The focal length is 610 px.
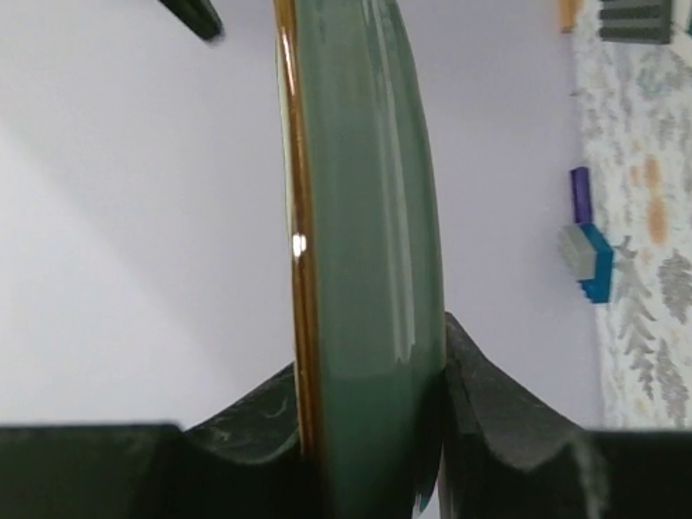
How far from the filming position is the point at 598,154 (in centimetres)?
61.6

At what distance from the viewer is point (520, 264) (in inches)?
27.02

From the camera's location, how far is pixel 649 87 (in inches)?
18.74

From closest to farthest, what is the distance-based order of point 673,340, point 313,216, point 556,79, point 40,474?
point 40,474, point 313,216, point 673,340, point 556,79

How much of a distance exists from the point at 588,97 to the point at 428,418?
0.632 metres

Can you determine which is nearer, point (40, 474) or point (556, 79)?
point (40, 474)

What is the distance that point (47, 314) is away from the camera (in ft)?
2.406

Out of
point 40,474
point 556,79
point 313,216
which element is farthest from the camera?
point 556,79

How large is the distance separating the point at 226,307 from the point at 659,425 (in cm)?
47.0

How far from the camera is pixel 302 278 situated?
0.226ft

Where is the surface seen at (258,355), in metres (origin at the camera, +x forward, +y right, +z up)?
(0.714, -0.098, -0.111)

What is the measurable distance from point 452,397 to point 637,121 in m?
0.501

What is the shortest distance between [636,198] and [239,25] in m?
0.470

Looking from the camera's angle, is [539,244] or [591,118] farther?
[539,244]

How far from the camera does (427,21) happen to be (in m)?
0.681

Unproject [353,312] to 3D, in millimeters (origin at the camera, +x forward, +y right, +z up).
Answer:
(71, 1, -6)

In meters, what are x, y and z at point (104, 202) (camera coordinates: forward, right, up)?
(0.718, -0.274, 0.066)

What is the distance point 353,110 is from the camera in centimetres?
7.2

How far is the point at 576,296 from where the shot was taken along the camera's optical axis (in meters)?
0.682

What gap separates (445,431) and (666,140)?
0.466m

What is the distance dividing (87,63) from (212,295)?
0.980 feet

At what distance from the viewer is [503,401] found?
3.39 inches
